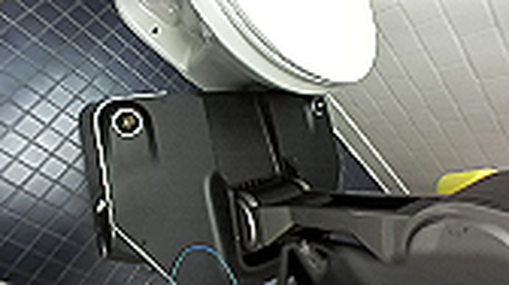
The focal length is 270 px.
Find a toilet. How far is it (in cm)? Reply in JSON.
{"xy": [286, 43], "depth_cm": 52.7}
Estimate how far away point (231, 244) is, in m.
0.574
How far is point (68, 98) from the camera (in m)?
0.730
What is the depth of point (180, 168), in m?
0.572
